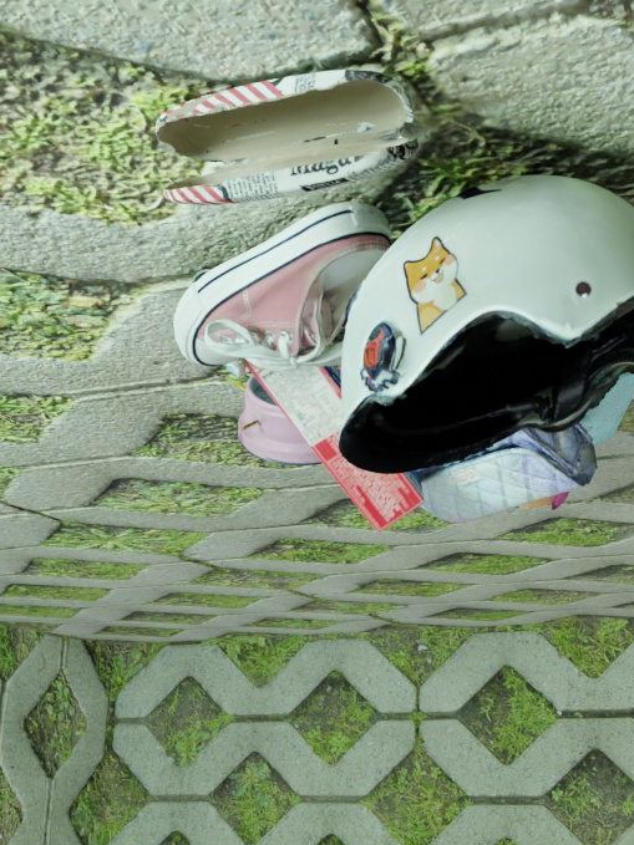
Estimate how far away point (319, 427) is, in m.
1.004
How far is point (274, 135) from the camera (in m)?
0.657
